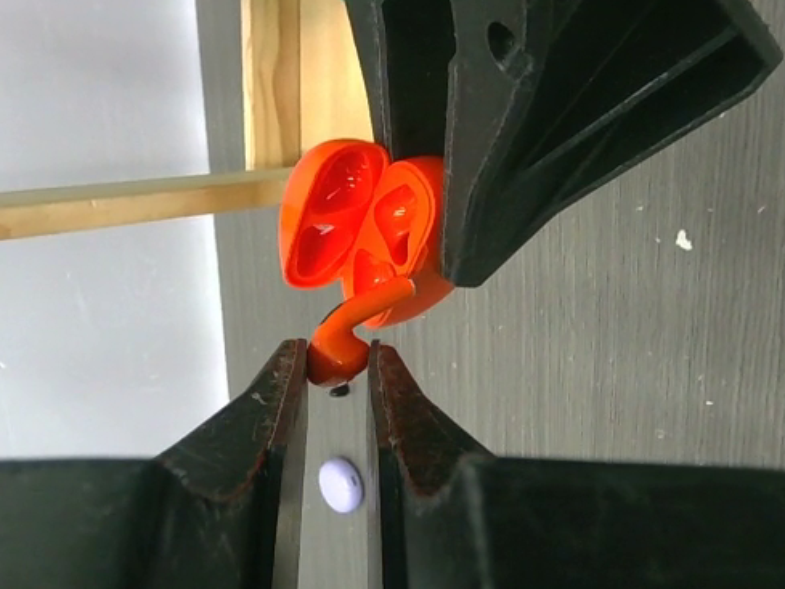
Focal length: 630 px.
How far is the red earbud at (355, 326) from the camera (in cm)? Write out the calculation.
Physical size ≈ 2.9 cm
Edge pixels: (316, 385), (387, 279)
Size in the image = √((387 − 316)² + (385 − 279)²) = 128 px
Distance = focal length × physical size / size in the image = 630 × 2.9 / 128 = 14.3 cm
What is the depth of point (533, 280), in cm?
38.4
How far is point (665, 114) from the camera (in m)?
0.129
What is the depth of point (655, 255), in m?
0.322
